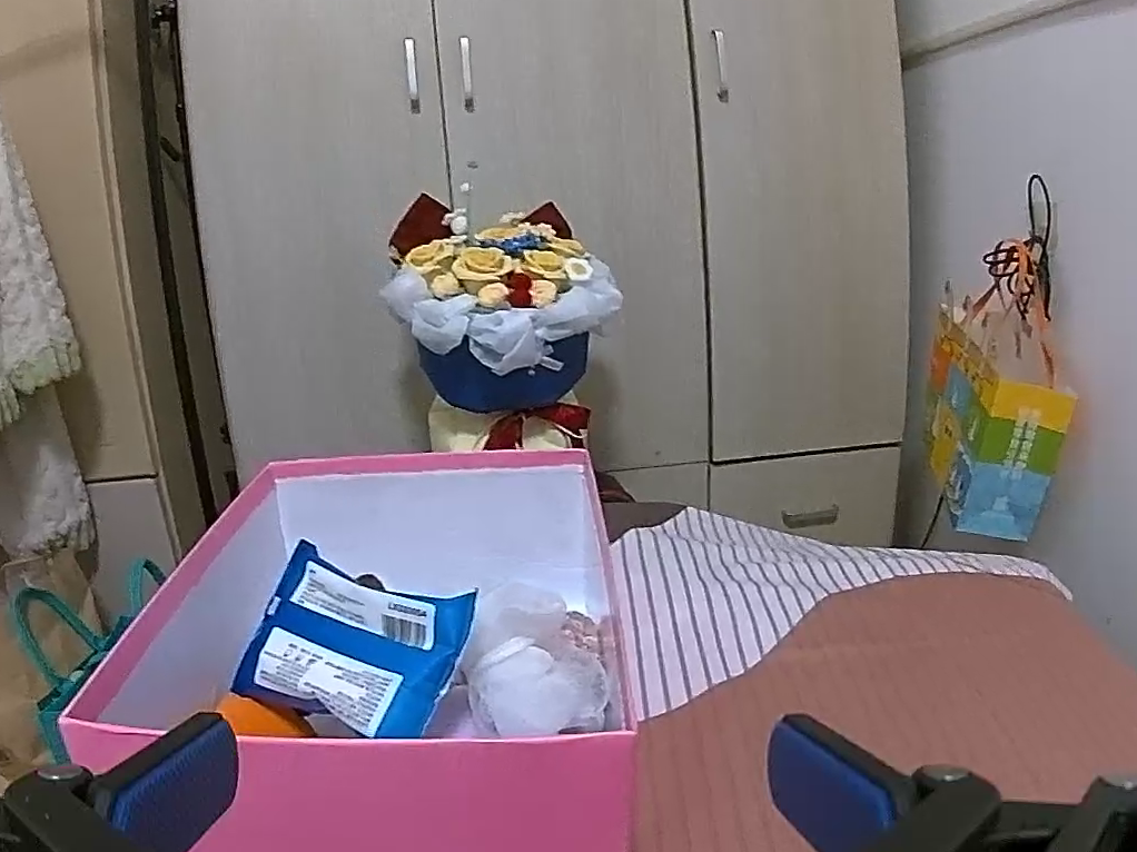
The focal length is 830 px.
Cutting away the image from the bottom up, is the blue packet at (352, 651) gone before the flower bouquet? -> yes
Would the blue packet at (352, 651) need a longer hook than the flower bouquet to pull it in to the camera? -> no
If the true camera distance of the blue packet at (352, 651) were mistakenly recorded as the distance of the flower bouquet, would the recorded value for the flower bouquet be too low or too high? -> too low
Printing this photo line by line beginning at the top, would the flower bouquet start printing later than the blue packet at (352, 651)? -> no
